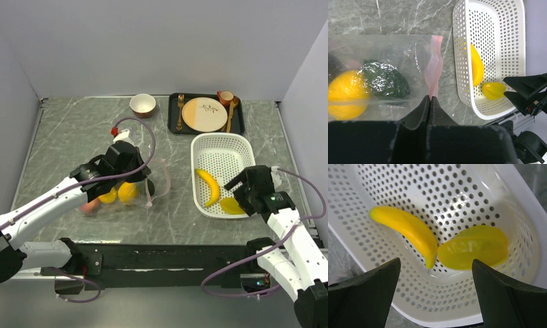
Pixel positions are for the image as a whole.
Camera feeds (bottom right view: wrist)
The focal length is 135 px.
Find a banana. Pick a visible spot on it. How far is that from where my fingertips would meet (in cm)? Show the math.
Where the fingertips would meet: at (435, 262), depth ≈ 14.9 cm
Banana: at (406, 229), depth ≈ 20.7 cm
Ahead = object depth - fingertip depth = 20.7 - 14.9 = 5.8 cm
Right of the fingertips ≈ -4.6 cm
Down from the fingertips ≈ -4.3 cm
Total distance = √(ahead² + right² + down²) = √(5.8² + (-4.6)² + (-4.3)²) = 8.6 cm
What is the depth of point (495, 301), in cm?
8.4
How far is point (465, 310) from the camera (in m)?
0.173
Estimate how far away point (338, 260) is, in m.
0.469
